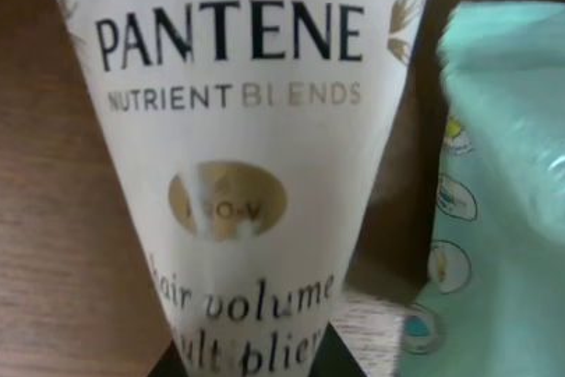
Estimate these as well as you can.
Would a gripper moving from the teal wipes packet at pixel (555, 324) to the white Pantene tube at pixel (242, 13) need to go rightward in the frame?
No.
After img = np.flipud(img), which side of the white Pantene tube at pixel (242, 13) is the teal wipes packet at pixel (555, 324) on, right or left?
Right.
